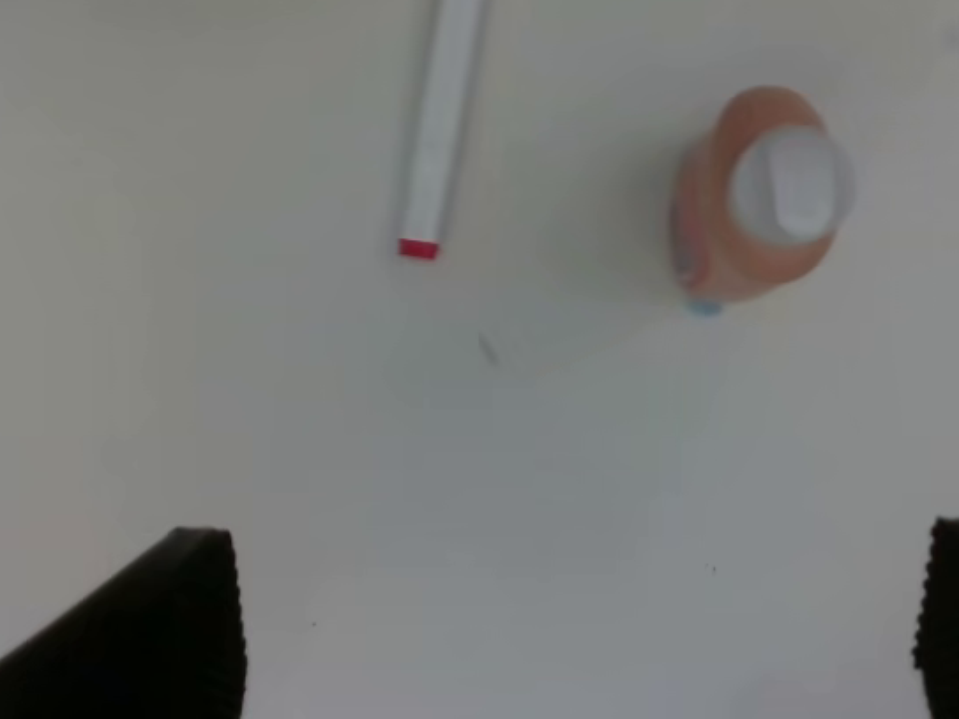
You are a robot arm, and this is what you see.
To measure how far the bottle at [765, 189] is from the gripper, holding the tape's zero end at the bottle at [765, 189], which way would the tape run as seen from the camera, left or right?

left

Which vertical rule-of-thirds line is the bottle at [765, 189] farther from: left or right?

left

